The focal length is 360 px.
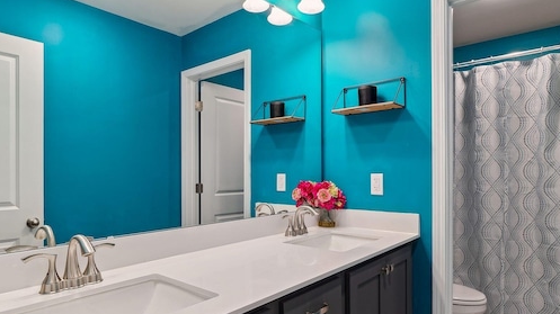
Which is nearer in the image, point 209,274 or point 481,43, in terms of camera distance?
point 209,274

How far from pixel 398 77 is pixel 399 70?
35 mm

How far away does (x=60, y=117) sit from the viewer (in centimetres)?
108

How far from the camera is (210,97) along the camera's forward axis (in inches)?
61.1

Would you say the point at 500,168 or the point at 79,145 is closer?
the point at 79,145

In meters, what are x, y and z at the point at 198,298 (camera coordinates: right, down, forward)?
(-0.23, 0.40, 0.98)

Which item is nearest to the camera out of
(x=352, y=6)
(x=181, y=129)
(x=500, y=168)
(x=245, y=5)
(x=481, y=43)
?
(x=181, y=129)

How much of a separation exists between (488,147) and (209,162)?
2.13 m

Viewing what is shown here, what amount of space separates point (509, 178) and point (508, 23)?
1179 mm

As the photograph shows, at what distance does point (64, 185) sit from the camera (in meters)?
1.08

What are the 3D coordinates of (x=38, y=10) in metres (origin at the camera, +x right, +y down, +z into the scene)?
(-0.71, -0.43, 1.05)

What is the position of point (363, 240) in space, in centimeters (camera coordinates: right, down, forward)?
(43, 43, 183)

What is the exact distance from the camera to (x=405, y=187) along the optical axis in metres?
1.86

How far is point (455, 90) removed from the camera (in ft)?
9.20

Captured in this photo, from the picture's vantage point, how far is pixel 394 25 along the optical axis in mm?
1913

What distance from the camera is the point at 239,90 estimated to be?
1720 millimetres

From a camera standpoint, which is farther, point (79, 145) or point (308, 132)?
point (308, 132)

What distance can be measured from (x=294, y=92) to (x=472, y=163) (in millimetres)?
1563

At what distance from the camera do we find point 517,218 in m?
2.54

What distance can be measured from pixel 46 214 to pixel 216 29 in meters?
0.99

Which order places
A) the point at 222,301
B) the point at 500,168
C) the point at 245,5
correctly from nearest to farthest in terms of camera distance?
the point at 222,301
the point at 245,5
the point at 500,168

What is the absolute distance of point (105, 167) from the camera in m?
1.18

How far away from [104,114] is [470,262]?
107 inches
